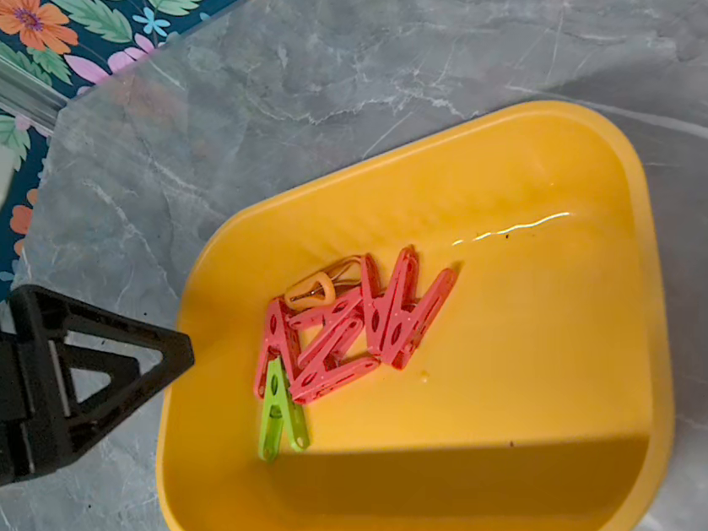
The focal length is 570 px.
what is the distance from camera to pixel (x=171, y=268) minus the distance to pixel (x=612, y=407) ~23.7cm
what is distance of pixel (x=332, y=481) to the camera ~29.6cm
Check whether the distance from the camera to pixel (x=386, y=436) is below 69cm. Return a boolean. True
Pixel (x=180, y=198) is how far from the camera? ~49.2cm
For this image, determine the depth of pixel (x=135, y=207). ~53.4cm
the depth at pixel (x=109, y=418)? ~22.3cm
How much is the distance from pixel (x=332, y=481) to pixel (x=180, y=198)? ~28.4cm
